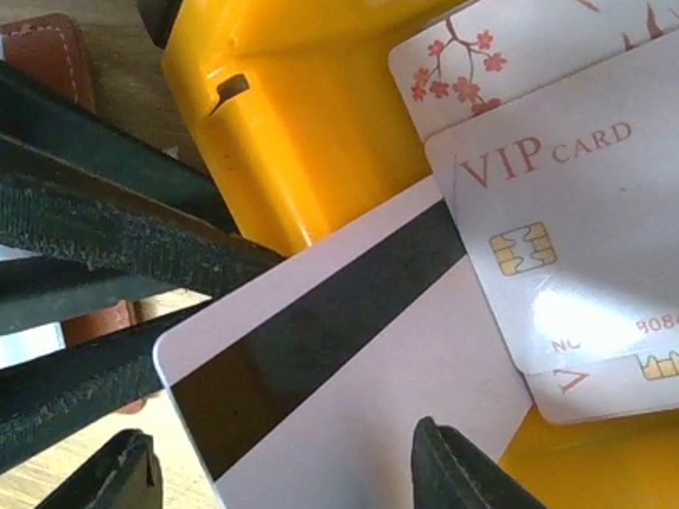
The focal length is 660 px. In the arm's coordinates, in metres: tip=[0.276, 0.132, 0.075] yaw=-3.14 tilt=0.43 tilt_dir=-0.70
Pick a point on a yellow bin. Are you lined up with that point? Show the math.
Yellow bin: at (299, 32)
Going straight down, the gripper lands at: (287, 463)
Error right in the image ~ -0.003 m
Error up in the image ~ 0.062 m
Image right, in the arm's axes = (cos(yaw), sin(yaw)) = (cos(-3.14), sin(-3.14)) = (-1.000, -0.002)
Image up, in the arm's axes = (-sin(yaw), cos(yaw)) = (0.002, -1.000)
Move = error right * image right + error up * image up = -0.003 * (-1.000, -0.002) + 0.062 * (0.002, -1.000) = (0.003, -0.062) m
New position = tip + move = (0.276, 0.132) + (0.003, -0.062) = (0.279, 0.070) m
Length of the move = sqrt(0.003**2 + (-0.062)**2) = 0.062 m
Lined up (within 0.02 m)? 0.062 >= 0.02, so no
